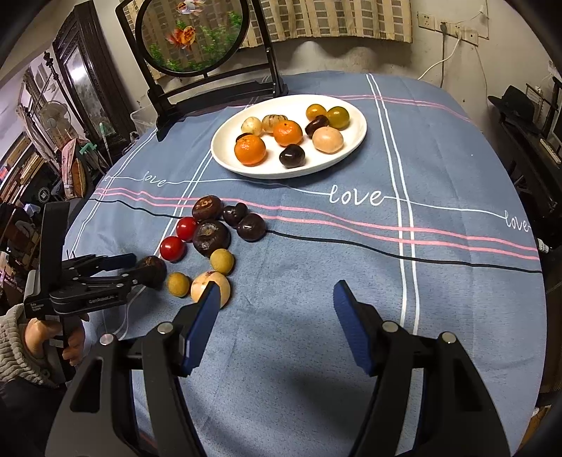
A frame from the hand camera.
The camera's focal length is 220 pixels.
Query: Which of the spot at (x=300, y=46) or the spot at (x=300, y=393) is the shorter distance from the camera?
Result: spot at (x=300, y=393)
Query: Depth check: which is nearer the camera, the spot at (x=210, y=348) or the spot at (x=185, y=250)?
Result: spot at (x=210, y=348)
Query: depth of the spot at (x=249, y=91)
(in inches) Roughly is fine. Just the number.
Result: 17
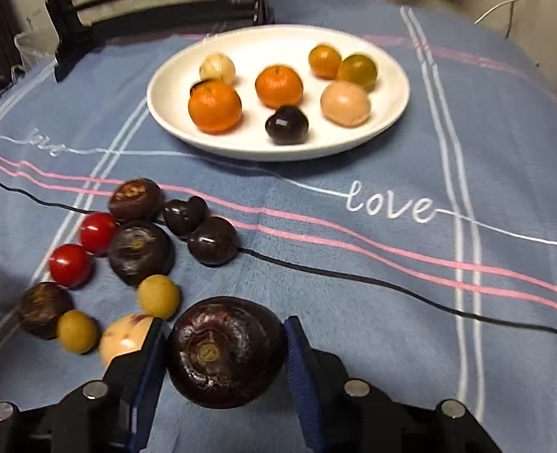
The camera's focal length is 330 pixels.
Query: Which of the spot at (x=494, y=133) or the spot at (x=26, y=286) is the shorter distance from the camera?
Result: spot at (x=26, y=286)
Query: Depth check: which is nearer the camera, the spot at (x=124, y=178) or the spot at (x=148, y=74)?
Result: spot at (x=124, y=178)
Query: depth of the spot at (x=184, y=197)
(in inches) Roughly is fine. Just the number.
Result: 10
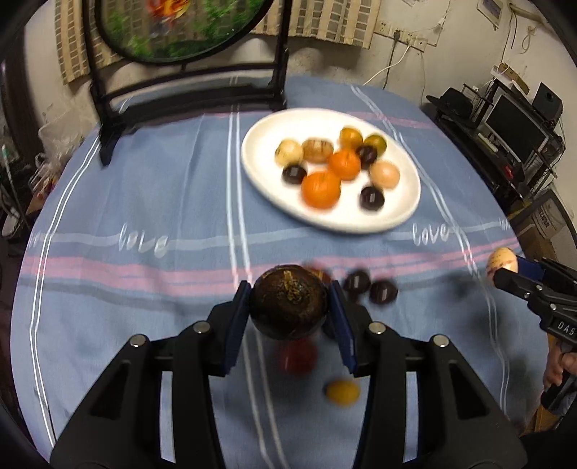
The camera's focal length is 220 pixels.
Query: Which of the spot at (x=230, y=49) or the spot at (x=405, y=117) is the shorter distance from the camera?
Result: spot at (x=405, y=117)
Query: Depth check: which is nearer the camera, the spot at (x=327, y=96) or the spot at (x=176, y=149)?
Result: spot at (x=176, y=149)
Query: depth of the spot at (x=403, y=156)
(in inches) Roughly is fine. Just the number.
Result: 12
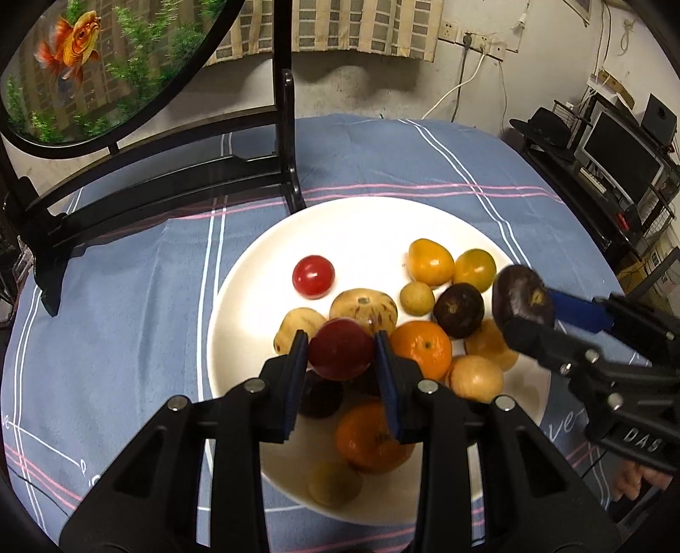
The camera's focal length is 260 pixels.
Query: Which of the spot at (x=374, y=258) or the spot at (x=254, y=246) is the shorter distance from the camera?
Result: spot at (x=254, y=246)
Query: Depth check: which is nearer the camera, the spot at (x=286, y=475) or the spot at (x=536, y=144)?
Result: spot at (x=286, y=475)
Query: depth of the spot at (x=122, y=285)
(in inches) Roughly is fine. Just the number.
Result: 8
